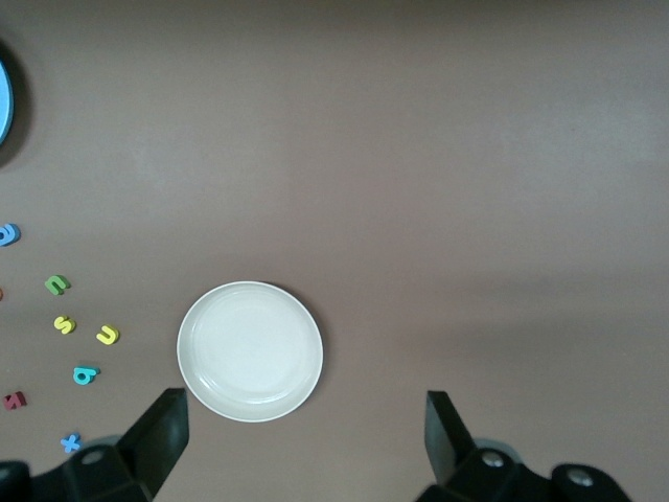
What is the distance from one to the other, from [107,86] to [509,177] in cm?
54.4

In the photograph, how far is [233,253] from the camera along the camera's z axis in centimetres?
55.3

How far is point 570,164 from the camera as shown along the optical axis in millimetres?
525

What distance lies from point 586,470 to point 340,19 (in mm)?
545

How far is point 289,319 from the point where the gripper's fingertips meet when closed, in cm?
39.7

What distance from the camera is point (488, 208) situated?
0.54 metres

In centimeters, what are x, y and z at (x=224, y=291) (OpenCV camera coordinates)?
(-15.2, 5.2, 54.3)

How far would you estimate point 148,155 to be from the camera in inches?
21.26

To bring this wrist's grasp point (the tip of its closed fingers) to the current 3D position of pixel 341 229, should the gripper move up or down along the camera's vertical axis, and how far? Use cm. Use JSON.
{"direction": "up", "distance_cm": 9.1}

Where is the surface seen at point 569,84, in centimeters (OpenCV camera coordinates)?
(29.7, -21.6, 51.3)

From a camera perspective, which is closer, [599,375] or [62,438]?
[599,375]

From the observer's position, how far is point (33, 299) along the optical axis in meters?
0.57

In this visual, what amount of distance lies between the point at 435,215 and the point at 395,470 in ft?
1.22

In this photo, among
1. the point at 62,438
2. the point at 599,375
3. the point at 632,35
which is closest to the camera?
the point at 632,35

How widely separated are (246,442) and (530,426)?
0.41 metres

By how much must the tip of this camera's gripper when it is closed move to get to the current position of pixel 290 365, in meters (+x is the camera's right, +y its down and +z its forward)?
(-0.055, 0.098, 0.402)

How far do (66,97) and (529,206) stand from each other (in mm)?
632

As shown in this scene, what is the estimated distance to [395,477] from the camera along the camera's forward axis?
1.927 feet

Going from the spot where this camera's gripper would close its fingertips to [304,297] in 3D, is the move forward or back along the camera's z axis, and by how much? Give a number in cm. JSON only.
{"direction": "forward", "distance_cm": 39.4}

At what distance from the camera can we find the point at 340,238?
54.6 cm

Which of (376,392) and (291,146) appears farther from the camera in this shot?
(376,392)

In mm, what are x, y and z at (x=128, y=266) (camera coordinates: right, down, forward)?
(-291, 19, 560)

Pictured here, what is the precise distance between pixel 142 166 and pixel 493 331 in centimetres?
52.8

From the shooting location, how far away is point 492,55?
1.676 ft

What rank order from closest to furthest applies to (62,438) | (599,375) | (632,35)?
(632,35), (599,375), (62,438)

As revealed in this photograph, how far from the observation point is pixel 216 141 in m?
0.54

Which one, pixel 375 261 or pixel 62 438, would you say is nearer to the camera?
pixel 375 261
